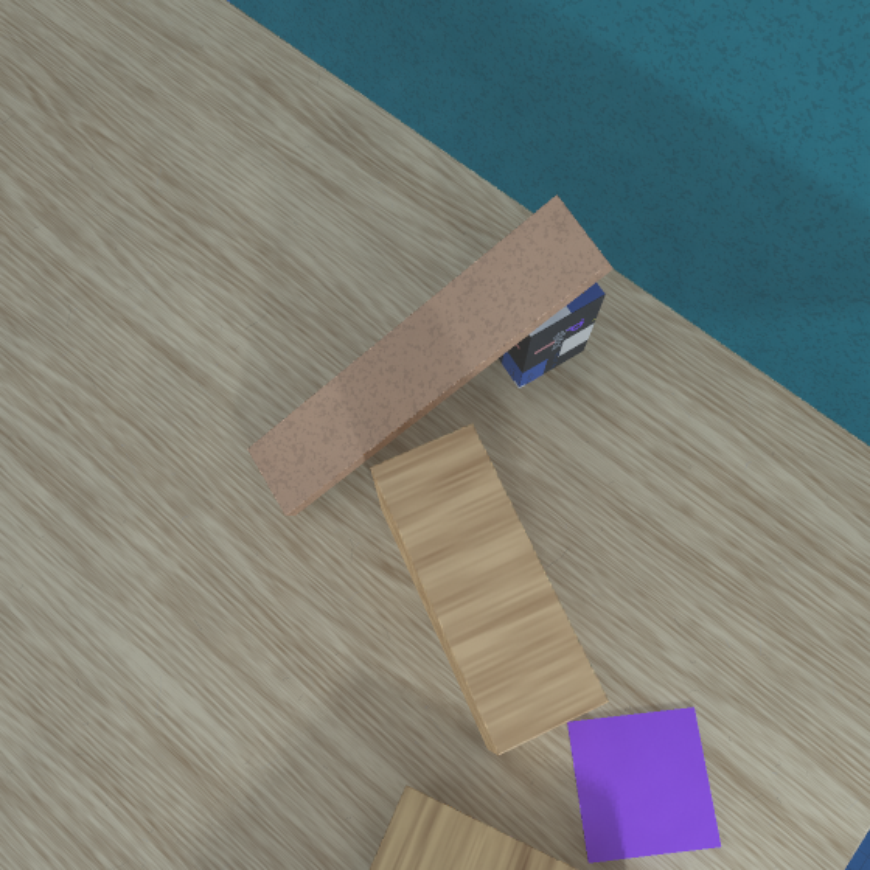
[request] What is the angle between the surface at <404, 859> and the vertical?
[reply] About 81 deg.
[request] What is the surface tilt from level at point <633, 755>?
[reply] About 0 deg.
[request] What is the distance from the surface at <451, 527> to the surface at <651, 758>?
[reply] About 19.8 centimeters.
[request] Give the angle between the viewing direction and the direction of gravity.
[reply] About 18 deg.
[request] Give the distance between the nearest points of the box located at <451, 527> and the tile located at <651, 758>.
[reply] About 0.6 centimeters.
